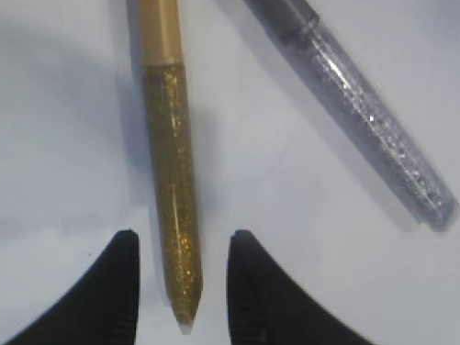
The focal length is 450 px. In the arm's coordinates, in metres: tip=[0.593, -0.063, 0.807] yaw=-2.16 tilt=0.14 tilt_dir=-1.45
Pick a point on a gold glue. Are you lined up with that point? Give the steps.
Gold glue: pixel (169, 141)
Spot straight below the gripper: (173, 208)
Error right in the image ≈ -0.001 m
Error up in the image ≈ 0.023 m
Image right, in the arm's axes = (cos(yaw), sin(yaw)) = (cos(-2.16), sin(-2.16)) = (-0.556, -0.831)
Image up, in the arm's axes = (-sin(yaw), cos(yaw)) = (0.831, -0.556)
Move = error right · image right + error up · image up = -0.001 · (-0.556, -0.831) + 0.023 · (0.831, -0.556) = (0.020, -0.012) m
New position = tip + move = (0.593, -0.063) + (0.020, -0.012) = (0.613, -0.075) m
Distance to move = √(0.020² + (-0.012)²) = 0.023 m
Lined up (within 0.02 m)? 0.023 ≥ 0.02, so no
